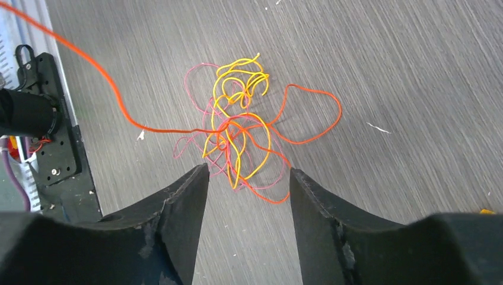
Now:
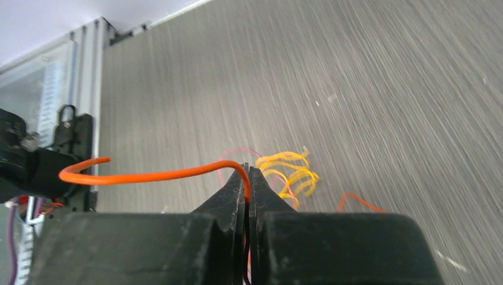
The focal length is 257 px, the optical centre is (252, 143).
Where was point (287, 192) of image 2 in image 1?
[245, 94]
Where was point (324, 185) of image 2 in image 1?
[277, 84]
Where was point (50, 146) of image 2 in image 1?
[19, 89]
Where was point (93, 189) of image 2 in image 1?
[74, 124]
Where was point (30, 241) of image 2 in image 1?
[31, 176]
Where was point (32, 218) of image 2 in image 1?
[25, 158]
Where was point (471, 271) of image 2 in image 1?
[392, 132]
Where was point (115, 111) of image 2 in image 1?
[75, 46]
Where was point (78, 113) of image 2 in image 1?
[36, 53]
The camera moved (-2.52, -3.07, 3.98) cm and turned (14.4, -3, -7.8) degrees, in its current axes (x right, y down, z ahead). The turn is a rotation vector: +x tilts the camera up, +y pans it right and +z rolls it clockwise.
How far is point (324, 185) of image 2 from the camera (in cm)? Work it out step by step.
Same point in image 1: (277, 84)
Lens distortion: small
With the camera's turn undone = (277, 84) rotated by (-14.4, 3, 7.8) degrees = (293, 154)
Parallax in x = 293 - 324 = -31 px
Pixels from centre = 293 - 252 = 41 px
Depth = (focal length * move right - pixels from centre * move ahead) / parallax = (257 * (-2.52) - 41 * 3.98) / (-31) = (-647.64 - 163.18) / (-31) = -810.82 / (-31) = 26.2 cm
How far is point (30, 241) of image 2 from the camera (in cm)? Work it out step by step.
Same point in image 1: (31, 176)
Lens distortion: small
With the camera's turn undone = (31, 176) rotated by (-14.4, 3, 7.8) degrees = (36, 211)
Parallax in y = 211 - 241 = -30 px
Pixels from centre = 211 - 143 = 68 px
Depth = (focal length * move down - pixels from centre * move ahead) / parallax = (257 * (-3.07) - 68 * 3.98) / (-30) = (-788.99 - 270.64) / (-30) = -1059.63 / (-30) = 35.3 cm
